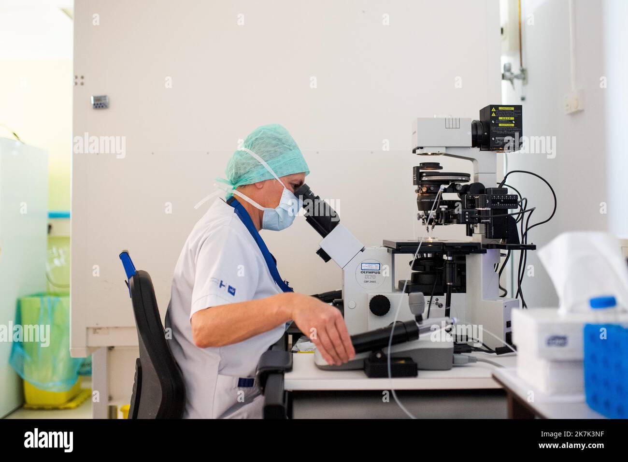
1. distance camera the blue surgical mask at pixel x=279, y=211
Approx. 1.54 m
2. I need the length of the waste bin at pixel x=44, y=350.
Approx. 0.54 m
